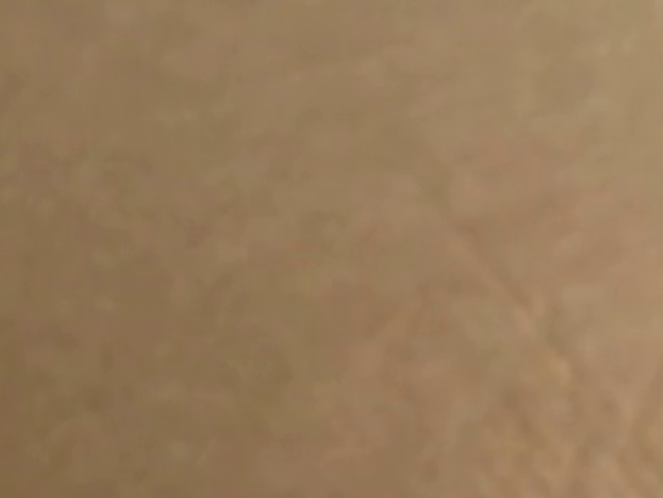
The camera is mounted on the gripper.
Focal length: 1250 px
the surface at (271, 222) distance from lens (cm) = 18.2
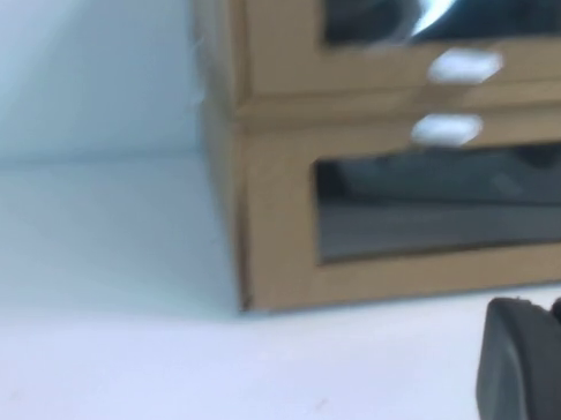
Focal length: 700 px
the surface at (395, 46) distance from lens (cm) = 40.1
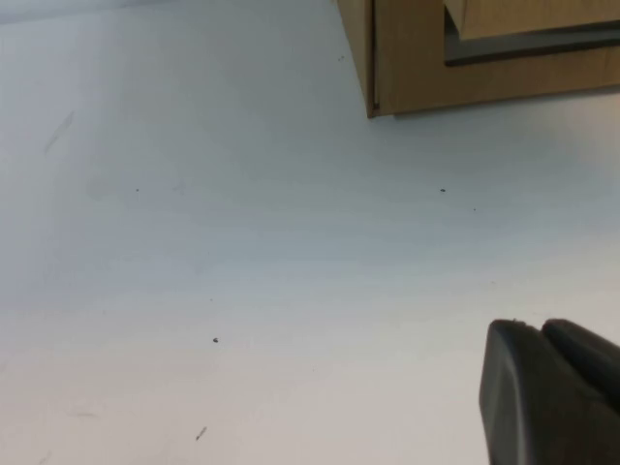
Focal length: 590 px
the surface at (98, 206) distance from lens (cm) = 37.6
